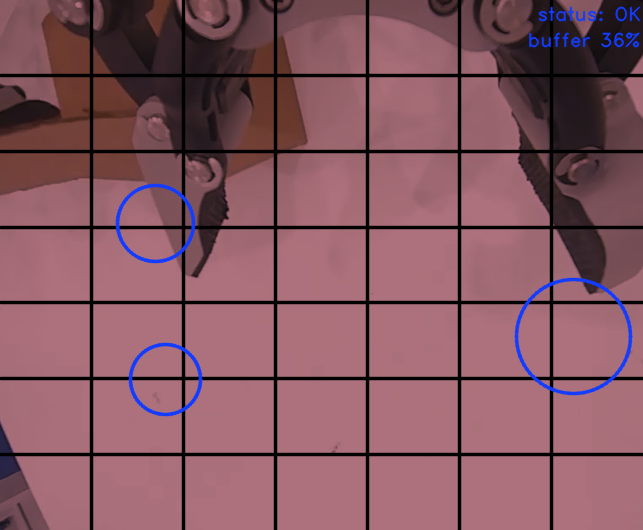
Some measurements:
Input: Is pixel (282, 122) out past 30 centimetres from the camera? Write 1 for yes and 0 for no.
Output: 0
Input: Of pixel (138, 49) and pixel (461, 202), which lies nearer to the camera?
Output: Pixel (138, 49).
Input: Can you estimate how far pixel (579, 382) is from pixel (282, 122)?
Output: 19.2 centimetres.
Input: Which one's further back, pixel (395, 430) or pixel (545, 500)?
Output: Pixel (395, 430).
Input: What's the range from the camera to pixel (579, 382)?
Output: 16.3 centimetres.
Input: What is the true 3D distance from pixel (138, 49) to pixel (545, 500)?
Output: 23.2 centimetres.
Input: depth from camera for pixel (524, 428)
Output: 17.8 centimetres.
